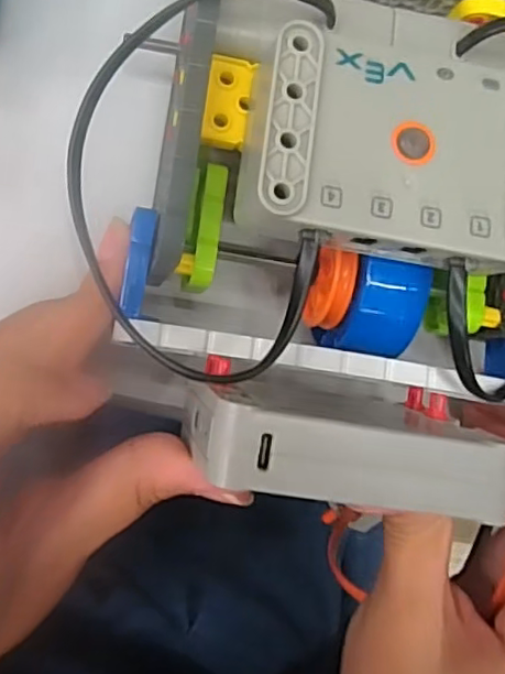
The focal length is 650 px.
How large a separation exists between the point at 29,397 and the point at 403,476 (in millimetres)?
91

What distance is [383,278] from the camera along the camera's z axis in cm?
18.6

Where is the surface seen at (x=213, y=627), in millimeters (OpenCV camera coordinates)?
(-24, 154, 380)

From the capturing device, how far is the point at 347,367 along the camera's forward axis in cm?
18.7

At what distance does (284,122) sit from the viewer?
0.15 metres

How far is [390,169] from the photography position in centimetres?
16.1

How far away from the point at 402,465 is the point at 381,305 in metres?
0.04

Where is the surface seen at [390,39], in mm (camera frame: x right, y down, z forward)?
(38, -85, 181)

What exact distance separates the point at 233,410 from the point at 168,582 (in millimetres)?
251

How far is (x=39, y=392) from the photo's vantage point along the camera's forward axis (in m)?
0.13

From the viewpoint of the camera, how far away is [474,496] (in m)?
0.17

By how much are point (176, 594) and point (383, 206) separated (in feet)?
0.94

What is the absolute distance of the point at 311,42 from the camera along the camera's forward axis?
0.508 feet

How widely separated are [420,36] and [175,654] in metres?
0.33

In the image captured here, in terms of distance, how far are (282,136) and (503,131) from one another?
58 millimetres

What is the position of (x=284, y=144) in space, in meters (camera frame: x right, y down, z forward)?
(0.007, -0.046, 0.152)

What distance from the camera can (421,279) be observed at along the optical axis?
0.18 meters

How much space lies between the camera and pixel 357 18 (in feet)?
0.58
